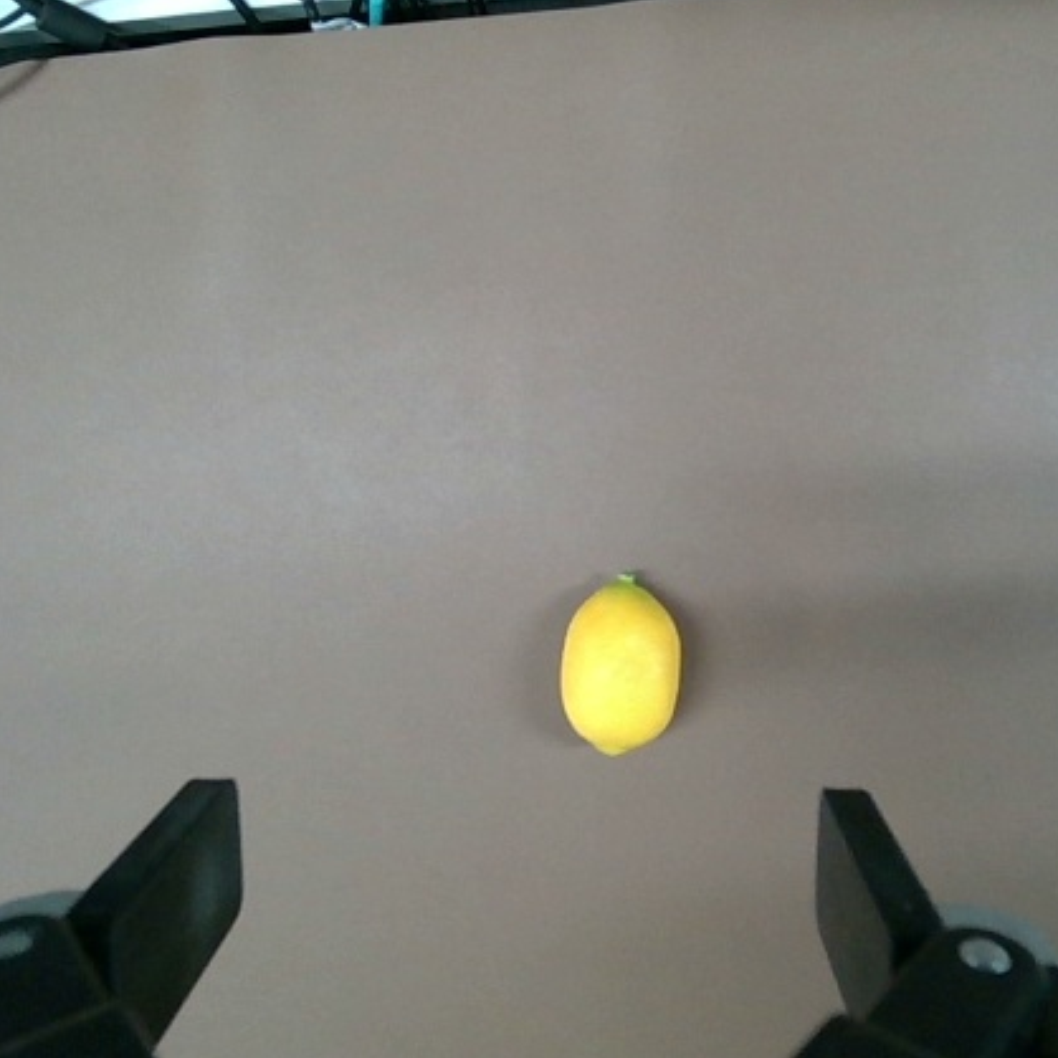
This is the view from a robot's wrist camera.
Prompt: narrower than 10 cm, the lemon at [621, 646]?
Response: Yes.

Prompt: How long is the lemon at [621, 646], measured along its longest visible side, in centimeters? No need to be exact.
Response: 9

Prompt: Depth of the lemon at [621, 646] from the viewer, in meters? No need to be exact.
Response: 0.49

